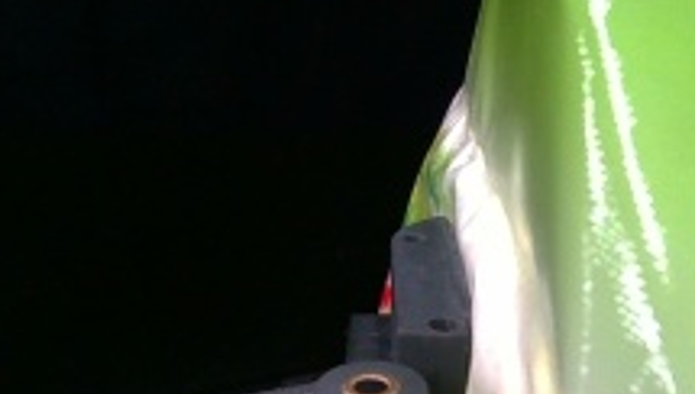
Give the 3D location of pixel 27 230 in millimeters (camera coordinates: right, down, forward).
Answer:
(-431, 48, 982)

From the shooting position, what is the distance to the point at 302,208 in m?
1.123

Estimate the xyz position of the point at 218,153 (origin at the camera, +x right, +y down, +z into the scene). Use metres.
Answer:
(-0.185, -0.061, 1.045)

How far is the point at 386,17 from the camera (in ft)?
3.522

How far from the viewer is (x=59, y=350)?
105.2 centimetres

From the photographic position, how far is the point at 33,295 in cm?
101.4

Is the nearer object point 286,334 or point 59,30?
point 59,30

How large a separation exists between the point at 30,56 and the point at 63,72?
0.131ft

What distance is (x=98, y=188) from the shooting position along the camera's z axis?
3.277 feet

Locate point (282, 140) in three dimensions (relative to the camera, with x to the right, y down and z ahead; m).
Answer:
(-0.094, -0.083, 1.075)

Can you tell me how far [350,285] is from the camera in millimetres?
1199

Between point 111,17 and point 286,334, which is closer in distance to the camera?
point 111,17

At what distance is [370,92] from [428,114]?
11.1cm

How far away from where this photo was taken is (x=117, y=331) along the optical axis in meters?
1.075

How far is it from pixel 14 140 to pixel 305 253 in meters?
0.448

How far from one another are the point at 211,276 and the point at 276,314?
0.437ft

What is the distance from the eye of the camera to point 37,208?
0.978 m

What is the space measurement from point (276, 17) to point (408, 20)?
207 millimetres

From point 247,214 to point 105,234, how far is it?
0.673 ft

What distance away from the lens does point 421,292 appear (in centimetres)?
9.0
